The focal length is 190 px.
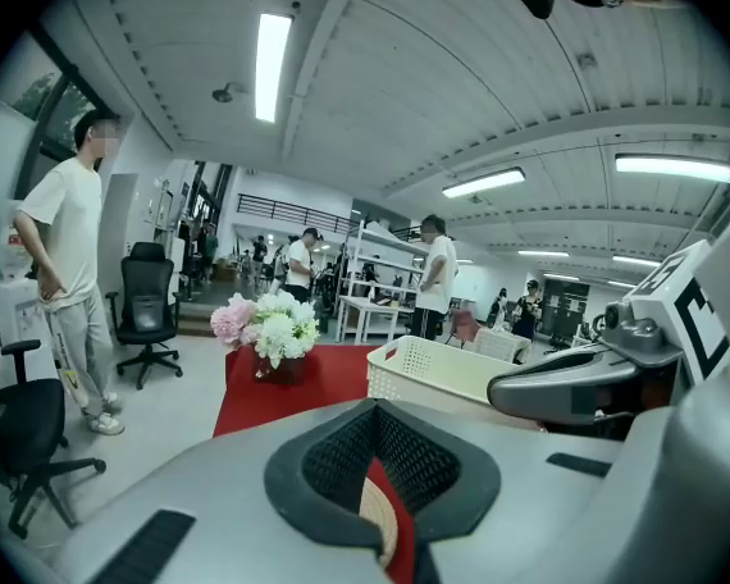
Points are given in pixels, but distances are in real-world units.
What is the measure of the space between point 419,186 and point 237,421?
11.813ft

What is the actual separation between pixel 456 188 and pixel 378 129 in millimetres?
1251

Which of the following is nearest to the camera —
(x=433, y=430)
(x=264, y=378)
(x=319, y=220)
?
(x=433, y=430)

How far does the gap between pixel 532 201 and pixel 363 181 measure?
9.625 feet

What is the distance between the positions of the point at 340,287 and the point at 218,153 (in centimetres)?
314.8

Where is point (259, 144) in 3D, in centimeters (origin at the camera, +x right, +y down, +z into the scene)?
(-161.1, -227.7, 238.9)

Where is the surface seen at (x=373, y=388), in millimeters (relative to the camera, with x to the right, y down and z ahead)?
(14, 168, 312)

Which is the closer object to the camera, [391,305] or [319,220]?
[391,305]

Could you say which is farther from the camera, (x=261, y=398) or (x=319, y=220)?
(x=319, y=220)

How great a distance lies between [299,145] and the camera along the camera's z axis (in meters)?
2.436

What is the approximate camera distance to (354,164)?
2843 mm

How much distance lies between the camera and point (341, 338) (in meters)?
2.975

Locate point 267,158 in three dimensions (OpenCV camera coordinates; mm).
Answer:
(-1611, -2221, 2694)

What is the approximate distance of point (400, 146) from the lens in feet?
7.285

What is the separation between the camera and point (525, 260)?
13.332 ft

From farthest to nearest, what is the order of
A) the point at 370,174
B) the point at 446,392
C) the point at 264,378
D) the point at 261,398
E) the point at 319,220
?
the point at 319,220
the point at 370,174
the point at 264,378
the point at 261,398
the point at 446,392

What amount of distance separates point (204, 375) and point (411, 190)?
153.14 inches

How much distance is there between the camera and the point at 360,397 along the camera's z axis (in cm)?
41.9

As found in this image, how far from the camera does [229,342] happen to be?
0.370 m

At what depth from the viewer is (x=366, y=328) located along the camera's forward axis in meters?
3.088

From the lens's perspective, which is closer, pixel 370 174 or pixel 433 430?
pixel 433 430

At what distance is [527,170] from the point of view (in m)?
1.818

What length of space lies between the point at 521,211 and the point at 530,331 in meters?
2.136
